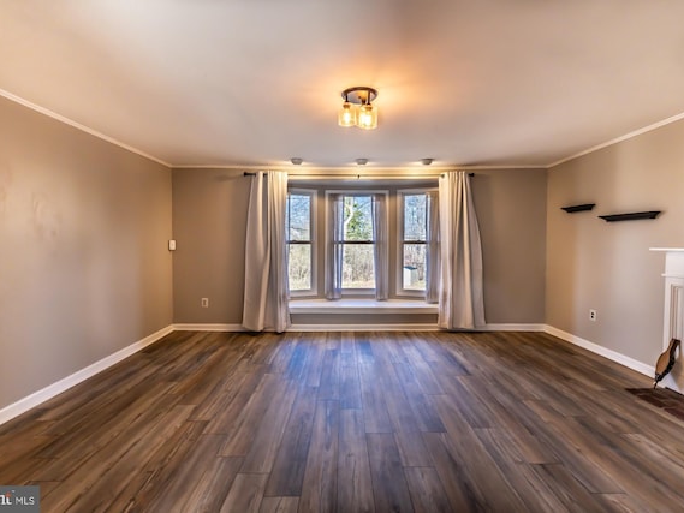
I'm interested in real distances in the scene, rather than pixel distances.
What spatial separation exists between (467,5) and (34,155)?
3163 mm

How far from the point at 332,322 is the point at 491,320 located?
7.43 feet

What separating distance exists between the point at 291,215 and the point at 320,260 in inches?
31.8

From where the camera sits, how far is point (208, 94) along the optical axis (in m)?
2.38

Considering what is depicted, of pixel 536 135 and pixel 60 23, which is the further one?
pixel 536 135

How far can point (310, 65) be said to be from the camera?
1986 millimetres

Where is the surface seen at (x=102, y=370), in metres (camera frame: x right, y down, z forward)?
(-2.36, 1.13, 3.30)

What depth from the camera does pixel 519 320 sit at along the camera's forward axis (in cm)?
477

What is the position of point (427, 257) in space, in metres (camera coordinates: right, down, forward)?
(1.28, 0.02, 5.05)

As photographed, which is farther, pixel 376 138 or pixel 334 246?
pixel 334 246

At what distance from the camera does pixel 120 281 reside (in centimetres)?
362

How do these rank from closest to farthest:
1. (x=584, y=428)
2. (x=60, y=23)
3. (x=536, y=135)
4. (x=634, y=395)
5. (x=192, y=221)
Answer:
(x=60, y=23) < (x=584, y=428) < (x=634, y=395) < (x=536, y=135) < (x=192, y=221)

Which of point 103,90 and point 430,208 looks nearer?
point 103,90

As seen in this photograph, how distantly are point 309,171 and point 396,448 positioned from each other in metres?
3.68

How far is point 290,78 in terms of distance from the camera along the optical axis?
2.14 metres

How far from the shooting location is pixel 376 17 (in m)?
1.57

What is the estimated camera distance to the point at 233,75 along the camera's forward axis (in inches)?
82.7

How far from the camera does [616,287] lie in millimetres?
3541

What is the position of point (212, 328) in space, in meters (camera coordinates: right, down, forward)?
(-1.85, 1.03, 4.79)

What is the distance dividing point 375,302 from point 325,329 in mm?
873

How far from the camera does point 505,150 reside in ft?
12.7

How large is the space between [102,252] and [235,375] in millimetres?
1804

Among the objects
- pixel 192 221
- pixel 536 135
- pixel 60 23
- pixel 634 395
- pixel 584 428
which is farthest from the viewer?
pixel 192 221
